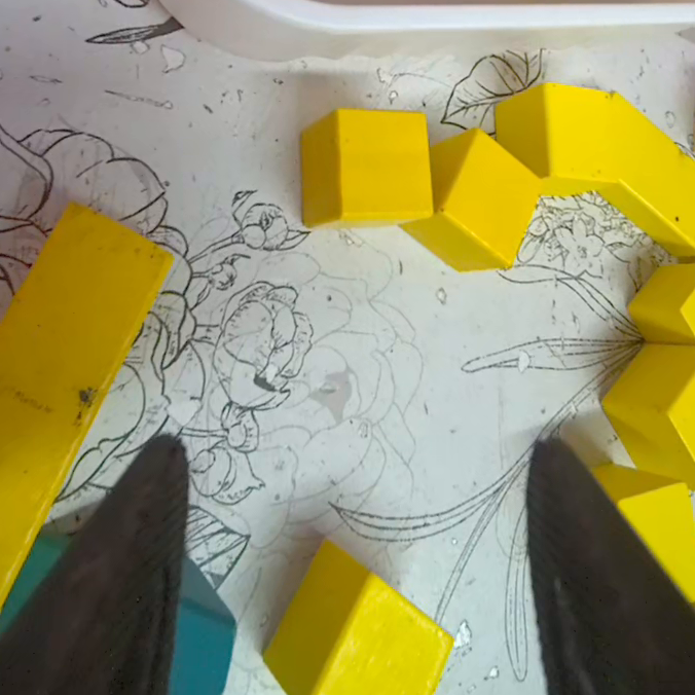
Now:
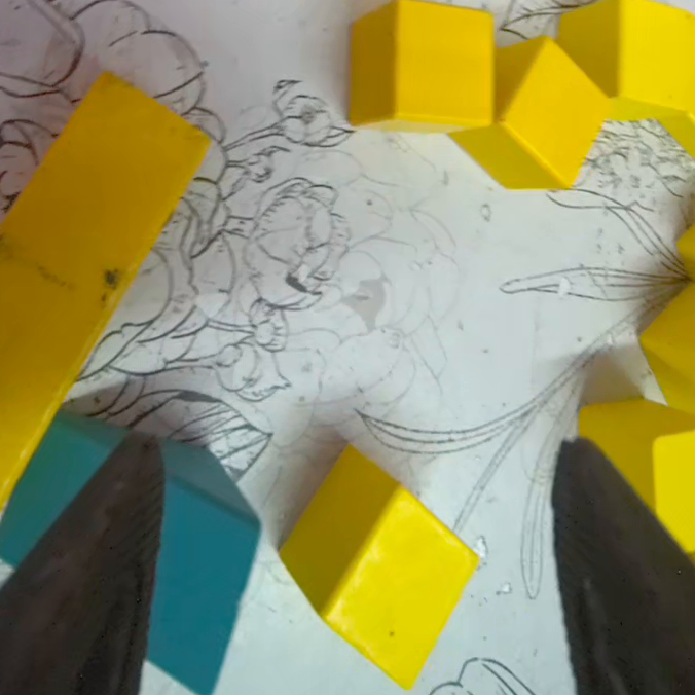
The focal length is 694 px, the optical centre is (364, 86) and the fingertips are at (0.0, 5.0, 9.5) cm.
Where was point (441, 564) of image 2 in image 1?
[417, 649]
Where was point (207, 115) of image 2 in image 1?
[170, 232]
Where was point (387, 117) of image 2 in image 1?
[336, 218]
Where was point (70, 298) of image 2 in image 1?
[47, 420]
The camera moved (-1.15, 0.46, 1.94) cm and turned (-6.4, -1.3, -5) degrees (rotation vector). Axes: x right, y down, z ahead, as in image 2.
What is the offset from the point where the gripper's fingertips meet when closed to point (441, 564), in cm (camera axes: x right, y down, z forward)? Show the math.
Match in image 1: (417, 649)
Lens distortion: small
Without the rotation = (417, 649) rotated by (6.4, 1.3, 5) degrees = (386, 534)
Disparity in x = 386 - 441 = -55 px
Pixels from centre = 386 - 364 = 22 px
Depth = (focal length * move right - pixels from centre * move ahead) / disparity = (694 * (-1.15) - 22 * 1.94) / (-55) = (-798.1 - 42.68) / (-55) = -840.78 / (-55) = 15.3 cm
Right of the camera: about 1.7 cm
Down from the camera: about 9.9 cm
From the fingertips = (right, down, depth) - fingertips = (1.7, 9.9, 15.3) - (0.0, 5.0, 9.5) = (1.7, 4.9, 5.8) cm
Between the fingers? no
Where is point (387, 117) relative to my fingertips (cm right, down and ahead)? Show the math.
Match in image 1: (336, 218)
Lens distortion: small
Without the rotation = (336, 218) rotated by (6.4, 1.3, 5) degrees = (344, 137)
Disparity in x = 344 - 387 = -43 px
Pixels from centre = 344 - 364 = -20 px
Depth = (focal length * move right - pixels from centre * move ahead) / disparity = (694 * (-1.15) - (-20) * 1.94) / (-43) = (-798.1 - (-38.8)) / (-43) = -759.3 / (-43) = 17.7 cm
Right of the camera = (x - centre x) * depth / focal length = (387 - 364) * 17.7 / 694 = 0.6 cm
Down from the camera = (y - centre y) * depth / focal length = (117 - 86) * 17.7 / 694 = 0.8 cm
From the fingertips = (right, down, depth) - fingertips = (0.6, 0.8, 17.7) - (0.0, 5.0, 9.5) = (0.6, -4.2, 8.2) cm
Between the fingers? no
